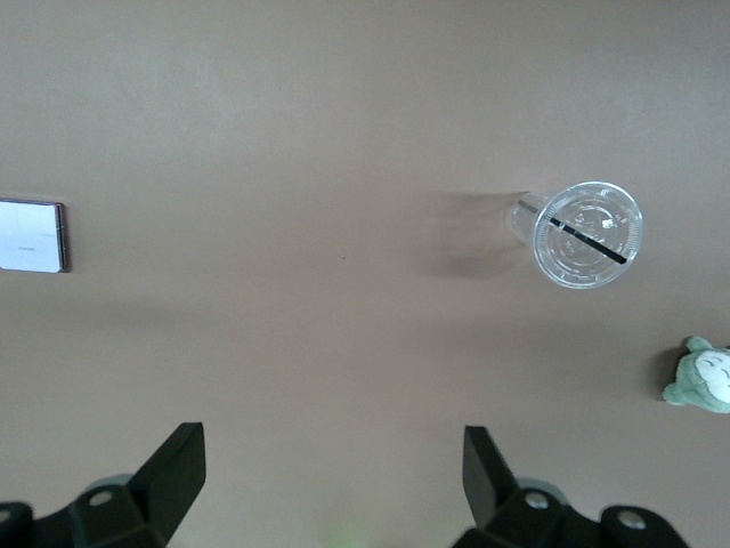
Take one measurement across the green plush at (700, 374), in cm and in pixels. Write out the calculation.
Real span ≈ 8.3 cm
Opposite edges: (695, 405), (707, 341)
Apparent span = √((707 − 695)² + (405 − 341)²) = 65 px
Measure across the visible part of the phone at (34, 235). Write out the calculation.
Real span ≈ 8.6 cm
Opposite edges: (34, 201), (34, 271)
Apparent span = 271 − 201 = 70 px
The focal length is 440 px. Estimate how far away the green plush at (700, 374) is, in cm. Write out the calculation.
Depth = focal length × real span / apparent span = 440 × 8.3 / 65 = 56.2 cm
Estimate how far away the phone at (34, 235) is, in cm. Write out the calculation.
Depth = focal length × real span / apparent span = 440 × 8.6 / 70 = 54.1 cm
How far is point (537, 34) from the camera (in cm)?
48.1
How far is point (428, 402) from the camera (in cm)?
59.9
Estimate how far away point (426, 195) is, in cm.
52.7
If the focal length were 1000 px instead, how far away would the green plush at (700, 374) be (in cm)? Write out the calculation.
Depth = focal length × real span / apparent span = 1000 × 8.3 / 65 = 127.7 cm
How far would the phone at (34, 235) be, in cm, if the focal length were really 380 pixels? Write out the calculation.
Depth = focal length × real span / apparent span = 380 × 8.6 / 70 = 46.7 cm
